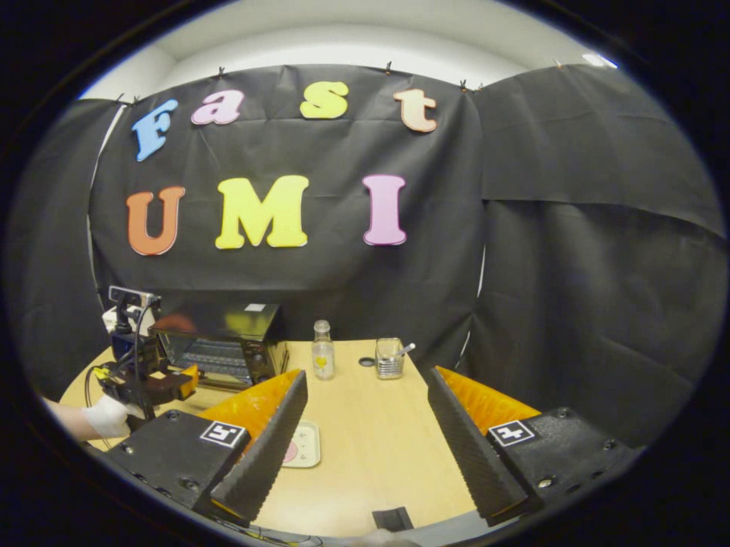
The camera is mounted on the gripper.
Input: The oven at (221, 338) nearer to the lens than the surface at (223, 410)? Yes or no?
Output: no
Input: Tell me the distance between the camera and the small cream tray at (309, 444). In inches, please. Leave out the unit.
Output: 14
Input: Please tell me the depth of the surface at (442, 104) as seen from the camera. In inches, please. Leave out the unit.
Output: 34
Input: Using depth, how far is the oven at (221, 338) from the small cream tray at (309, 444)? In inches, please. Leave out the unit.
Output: 13
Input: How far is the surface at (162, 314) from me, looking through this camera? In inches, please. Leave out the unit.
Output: 26
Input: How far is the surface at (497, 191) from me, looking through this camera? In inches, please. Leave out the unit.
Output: 34
